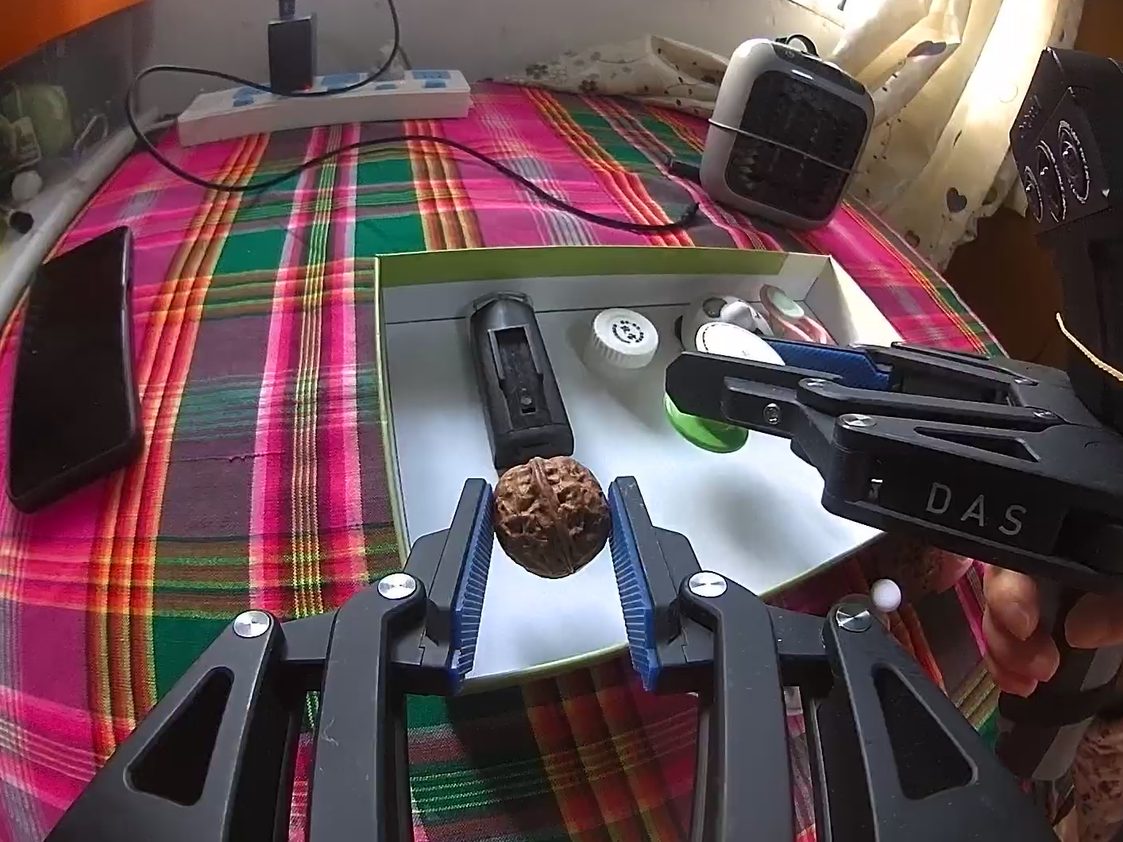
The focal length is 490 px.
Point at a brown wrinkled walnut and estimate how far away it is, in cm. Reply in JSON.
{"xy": [550, 513], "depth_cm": 10.9}
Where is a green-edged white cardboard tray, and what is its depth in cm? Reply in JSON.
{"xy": [754, 520], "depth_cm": 16.2}
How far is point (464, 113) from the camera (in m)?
0.37
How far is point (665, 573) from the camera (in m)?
0.08
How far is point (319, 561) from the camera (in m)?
0.13
